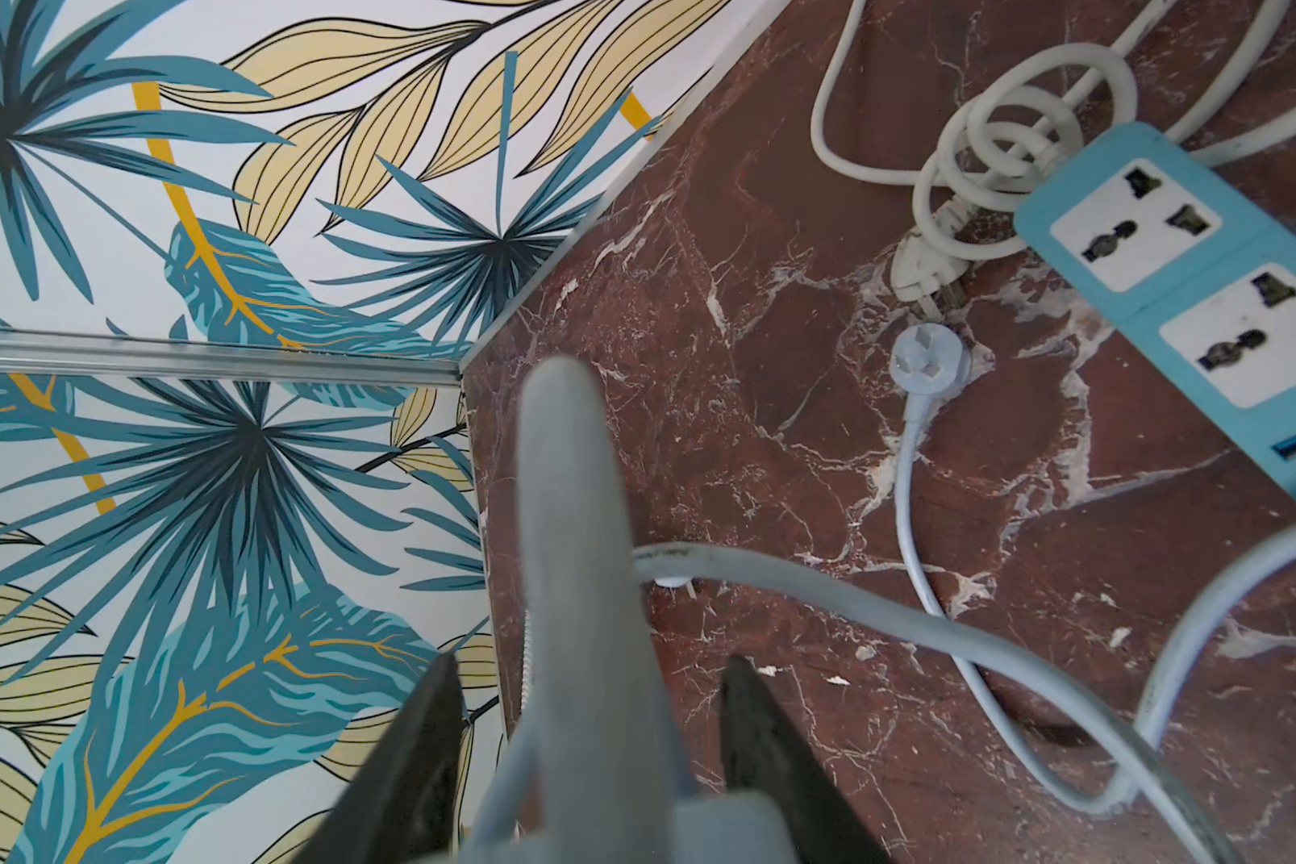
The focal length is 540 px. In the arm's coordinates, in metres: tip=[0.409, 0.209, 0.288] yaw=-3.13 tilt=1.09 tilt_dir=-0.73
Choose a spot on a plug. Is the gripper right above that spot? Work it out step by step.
Plug: at (931, 361)
Going straight down, the gripper lands at: (590, 681)
Gap right in the picture ~ -0.042 m, after correcting for the viewing angle (in raw pixels, the point is right of the landing spot)
Gap up in the picture ~ 0.090 m
Picture right, in the arm's axes = (cos(yaw), sin(yaw)) = (cos(-3.13), sin(-3.13)) = (-1.000, -0.012)
Picture up, in the arm's axes = (-sin(yaw), cos(yaw)) = (0.012, -1.000)
Move = gap right * picture right + gap up * picture up = -0.042 * (-1.000, -0.012) + 0.090 * (0.012, -1.000) = (0.043, -0.089) m
Goal = tip + move = (0.409, 0.209) + (0.043, -0.089) = (0.452, 0.120) m
Distance to move = sqrt(0.043**2 + (-0.089)**2) = 0.099 m
Lined up (within 0.02 m)? 0.099 >= 0.02, so no
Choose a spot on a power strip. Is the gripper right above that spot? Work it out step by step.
Power strip: at (1189, 310)
Going straight down, the gripper lands at: (590, 681)
Gap right in the picture ~ 0.054 m
Gap up in the picture ~ 0.089 m
Picture right, in the arm's axes = (cos(yaw), sin(yaw)) = (cos(-3.13), sin(-3.13)) = (-1.000, -0.012)
Picture up, in the arm's axes = (-sin(yaw), cos(yaw)) = (0.012, -1.000)
Move = gap right * picture right + gap up * picture up = 0.054 * (-1.000, -0.012) + 0.089 * (0.012, -1.000) = (-0.053, -0.090) m
Goal = tip + move = (0.409, 0.209) + (-0.053, -0.090) = (0.356, 0.119) m
Distance to move = sqrt((-0.053)**2 + (-0.090)**2) = 0.104 m
Lined up (within 0.02 m)? 0.104 >= 0.02, so no
